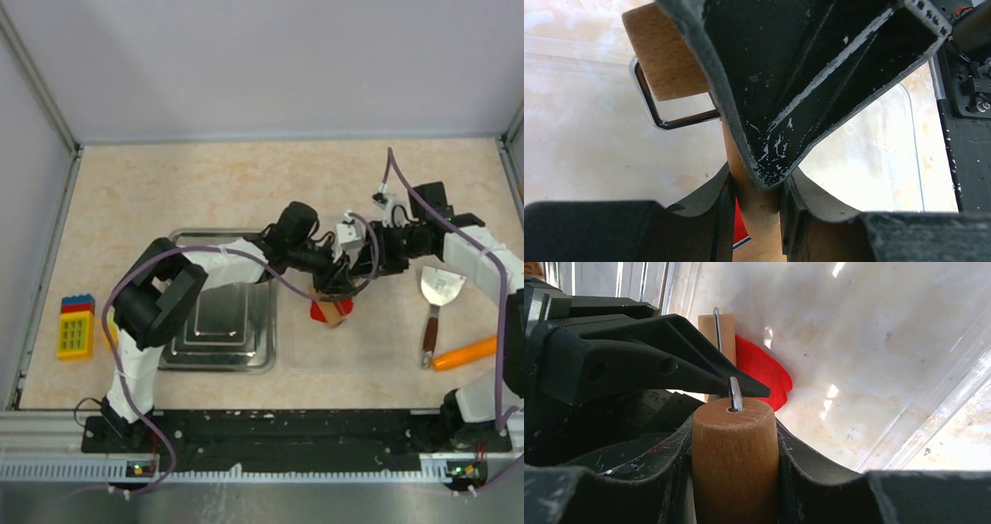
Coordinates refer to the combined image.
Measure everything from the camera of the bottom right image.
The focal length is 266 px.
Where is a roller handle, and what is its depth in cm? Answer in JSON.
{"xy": [733, 427], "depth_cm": 8.6}
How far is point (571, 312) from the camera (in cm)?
10.0
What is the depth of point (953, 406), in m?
0.165
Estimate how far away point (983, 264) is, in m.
0.140
